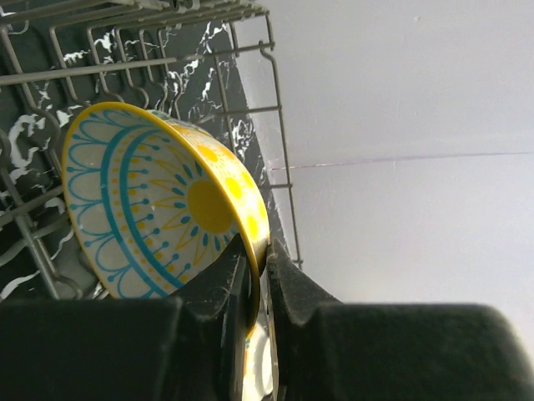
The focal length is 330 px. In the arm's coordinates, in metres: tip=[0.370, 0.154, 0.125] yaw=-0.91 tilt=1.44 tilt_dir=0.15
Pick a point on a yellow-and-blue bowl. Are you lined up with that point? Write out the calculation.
Yellow-and-blue bowl: pixel (158, 209)
Spot straight below the gripper: (59, 245)
Error right in the image ≈ 0.015 m
Error up in the image ≈ 0.021 m
Image right, in the arm's axes = (cos(yaw), sin(yaw)) = (cos(-0.91), sin(-0.91)) = (0.614, -0.790)
Image up, in the arm's axes = (-sin(yaw), cos(yaw)) = (0.790, 0.614)
Move = error right × image right + error up × image up = 0.015 × (0.614, -0.790) + 0.021 × (0.790, 0.614) = (0.026, 0.001) m
Goal = tip + move = (0.370, 0.154) + (0.026, 0.001) = (0.396, 0.155) m
Length of the move = √(0.026² + 0.001²) = 0.026 m
Lined up (within 0.02 m)? 0.026 ≥ 0.02, so no
